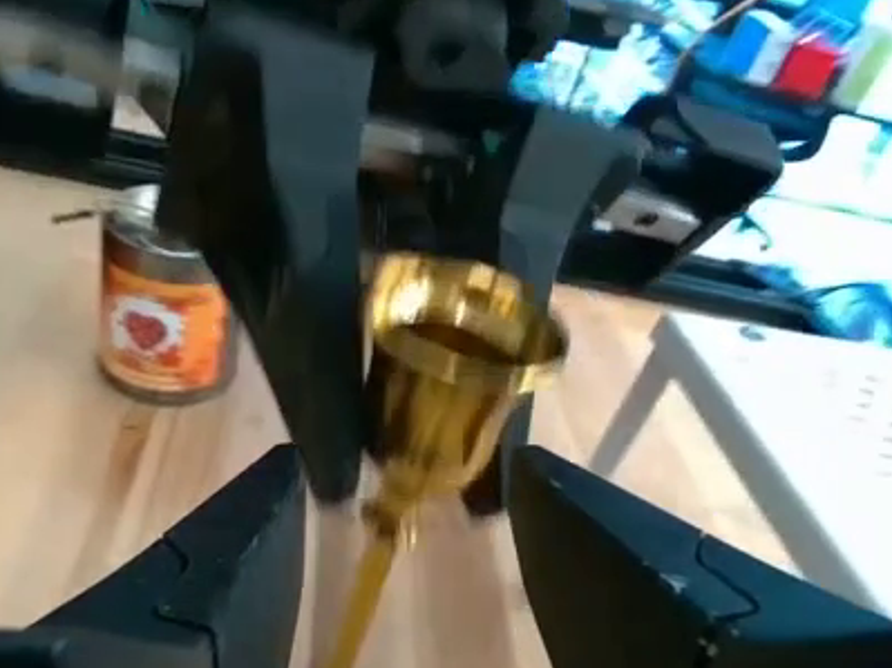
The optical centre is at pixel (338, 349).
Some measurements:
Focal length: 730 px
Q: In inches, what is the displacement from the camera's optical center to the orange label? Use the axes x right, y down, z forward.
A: [-3.6, -0.6, 13.7]
